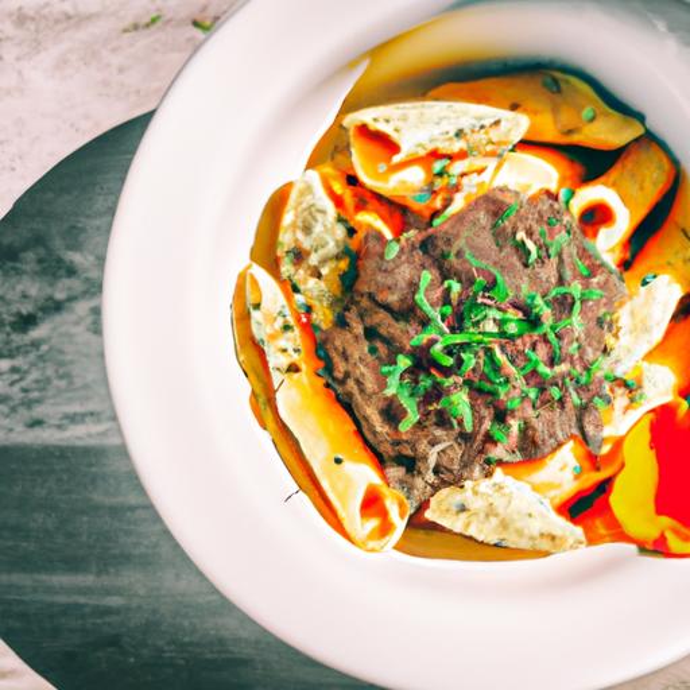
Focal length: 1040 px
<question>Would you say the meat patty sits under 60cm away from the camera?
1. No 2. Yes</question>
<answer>2</answer>
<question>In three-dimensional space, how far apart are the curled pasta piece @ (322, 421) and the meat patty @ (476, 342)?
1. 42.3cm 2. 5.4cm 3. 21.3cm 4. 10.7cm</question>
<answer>2</answer>
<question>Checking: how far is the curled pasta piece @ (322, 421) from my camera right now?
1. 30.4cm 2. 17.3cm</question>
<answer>1</answer>
